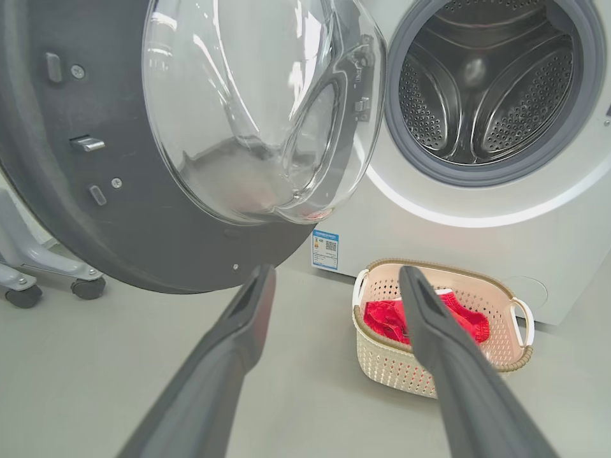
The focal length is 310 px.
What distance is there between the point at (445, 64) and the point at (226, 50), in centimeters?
69.1 cm
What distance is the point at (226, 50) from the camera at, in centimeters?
23.4 cm
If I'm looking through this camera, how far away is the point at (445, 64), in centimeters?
72.9 cm
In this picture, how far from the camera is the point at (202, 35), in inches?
8.7 in
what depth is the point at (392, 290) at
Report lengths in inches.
24.4 in
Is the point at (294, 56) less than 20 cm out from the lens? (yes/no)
no
